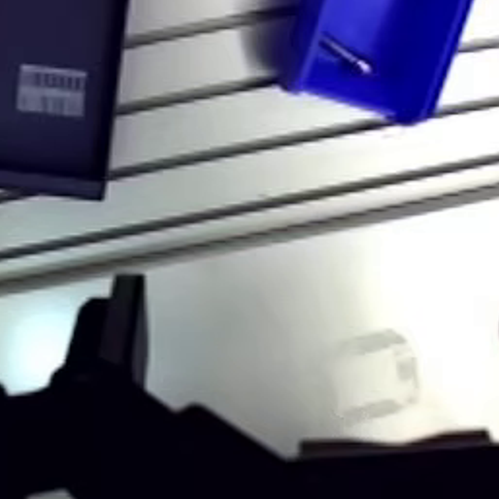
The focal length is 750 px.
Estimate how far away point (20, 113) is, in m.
0.554
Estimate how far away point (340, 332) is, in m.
0.638
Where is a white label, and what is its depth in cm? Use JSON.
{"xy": [51, 86], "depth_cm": 54.7}
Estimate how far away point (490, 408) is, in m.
0.682
